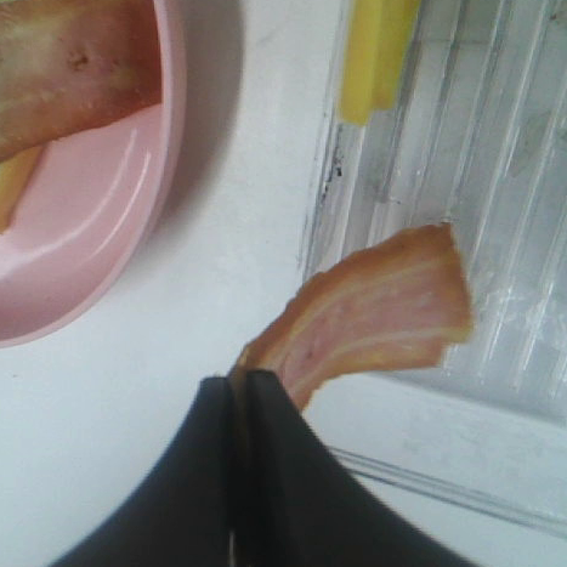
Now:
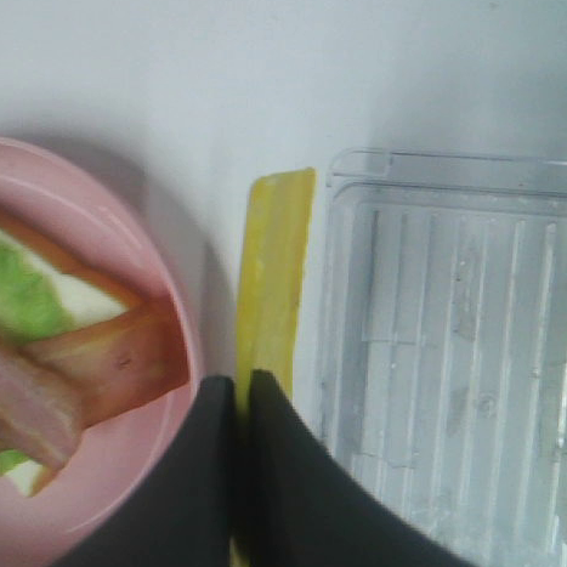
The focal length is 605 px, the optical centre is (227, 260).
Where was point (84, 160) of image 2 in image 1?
out of view
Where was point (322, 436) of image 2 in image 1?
[339, 178]
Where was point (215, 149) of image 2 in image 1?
out of view
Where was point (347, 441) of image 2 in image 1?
[371, 185]
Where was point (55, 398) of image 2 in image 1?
out of view
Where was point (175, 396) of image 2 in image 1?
[150, 118]
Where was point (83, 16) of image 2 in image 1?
out of view
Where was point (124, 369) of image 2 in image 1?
[78, 71]
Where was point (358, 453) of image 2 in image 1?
[384, 201]
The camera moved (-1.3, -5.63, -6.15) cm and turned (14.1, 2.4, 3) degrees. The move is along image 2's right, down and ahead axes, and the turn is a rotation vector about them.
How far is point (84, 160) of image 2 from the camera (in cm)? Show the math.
In image 1: out of view, so can't triangulate
Depth by eye ≈ 28.2 cm
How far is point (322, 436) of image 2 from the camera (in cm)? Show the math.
In image 1: (339, 178)
Lens distortion: small
Corrected for the turn = (339, 178) rotated by (-14.1, -2.4, -3) degrees = (312, 323)
Parallax in y = 323 − 436 = -113 px
Pixels from centre = 323 − 260 = 63 px
Depth = (focal length × move down − pixels from centre × move ahead) ÷ parallax = (605 × (-5.63) − 63 × (-6.15)) ÷ (-113) = (-3406.15 − (-387.45)) ÷ (-113) = -3018.7 ÷ (-113) = 26.7 cm
